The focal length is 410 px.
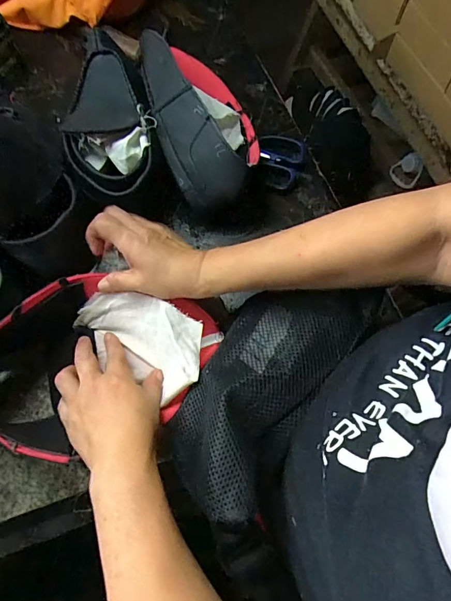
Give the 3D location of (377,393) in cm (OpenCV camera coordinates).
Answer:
(10.3, 6.3, 27.8)

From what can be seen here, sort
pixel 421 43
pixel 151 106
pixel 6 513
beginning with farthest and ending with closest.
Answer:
pixel 421 43 → pixel 151 106 → pixel 6 513

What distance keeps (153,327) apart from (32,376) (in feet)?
0.497

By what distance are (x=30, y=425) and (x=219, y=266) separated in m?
0.248

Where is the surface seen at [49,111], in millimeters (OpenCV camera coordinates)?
(-263, -283, 612)

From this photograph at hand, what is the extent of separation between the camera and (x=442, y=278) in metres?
0.329

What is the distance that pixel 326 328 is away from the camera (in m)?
0.383

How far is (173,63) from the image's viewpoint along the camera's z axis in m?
0.486

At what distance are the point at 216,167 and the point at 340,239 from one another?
197 millimetres

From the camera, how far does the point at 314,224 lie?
0.358m

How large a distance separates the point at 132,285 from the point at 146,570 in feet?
0.799

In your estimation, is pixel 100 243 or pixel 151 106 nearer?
pixel 100 243

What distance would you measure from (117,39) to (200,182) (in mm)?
344

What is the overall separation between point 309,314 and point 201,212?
203mm

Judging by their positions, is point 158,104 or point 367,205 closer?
point 367,205

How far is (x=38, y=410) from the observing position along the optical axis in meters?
0.425

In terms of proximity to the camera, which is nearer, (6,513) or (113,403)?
(113,403)

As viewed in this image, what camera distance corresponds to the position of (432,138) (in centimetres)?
94.6

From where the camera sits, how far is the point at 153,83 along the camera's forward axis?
522 mm

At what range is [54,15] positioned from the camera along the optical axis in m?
0.649

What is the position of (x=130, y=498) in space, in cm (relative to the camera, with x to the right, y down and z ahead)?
(-6.7, 14.0, 28.9)

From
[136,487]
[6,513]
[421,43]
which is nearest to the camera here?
[136,487]

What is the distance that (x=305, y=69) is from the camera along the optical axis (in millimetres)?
1419
